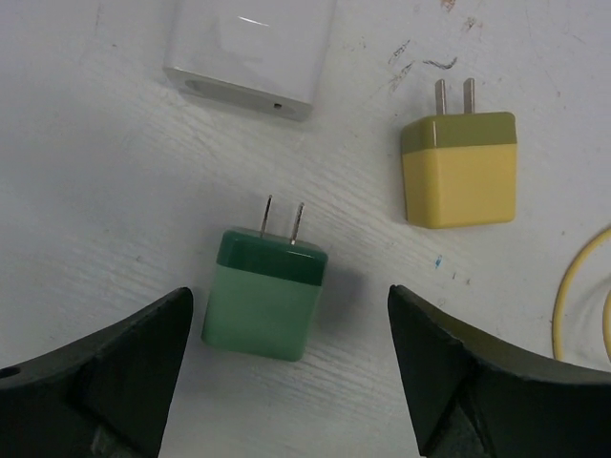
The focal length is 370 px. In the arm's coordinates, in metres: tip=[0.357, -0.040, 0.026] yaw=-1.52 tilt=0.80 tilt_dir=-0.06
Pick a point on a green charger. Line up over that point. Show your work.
Green charger: at (268, 279)
Spot straight below the gripper: (291, 293)
Offset right in the image: about -0.009 m
Offset up in the image: about 0.008 m
Image right, in the arm's axes = (cos(yaw), sin(yaw)) = (cos(-1.52), sin(-1.52)) = (0.051, -0.999)
Image up, in the arm's axes = (-sin(yaw), cos(yaw)) = (0.999, 0.051)
Move = offset right * image right + offset up * image up = -0.009 * (0.051, -0.999) + 0.008 * (0.999, 0.051) = (0.008, 0.009) m
New position = tip + move = (0.357, -0.040) + (0.008, 0.009) = (0.365, -0.031) m
Distance to move = sqrt(0.008^2 + 0.009^2) = 0.012 m
Lined up to begin with (within 0.02 m)? 0.012 < 0.02, so yes
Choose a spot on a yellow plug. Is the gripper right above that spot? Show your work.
Yellow plug: at (459, 157)
Spot straight below the gripper: (291, 293)
Offset right in the image: about 0.064 m
Offset up in the image: about 0.054 m
Image right, in the arm's axes = (cos(yaw), sin(yaw)) = (cos(-1.52), sin(-1.52)) = (0.051, -0.999)
Image up, in the arm's axes = (-sin(yaw), cos(yaw)) = (0.999, 0.051)
Move = offset right * image right + offset up * image up = 0.064 * (0.051, -0.999) + 0.054 * (0.999, 0.051) = (0.057, -0.061) m
New position = tip + move = (0.357, -0.040) + (0.057, -0.061) = (0.414, -0.101) m
Distance to move = sqrt(0.057^2 + (-0.061)^2) = 0.083 m
Lined up (within 0.02 m)? 0.083 >= 0.02, so no
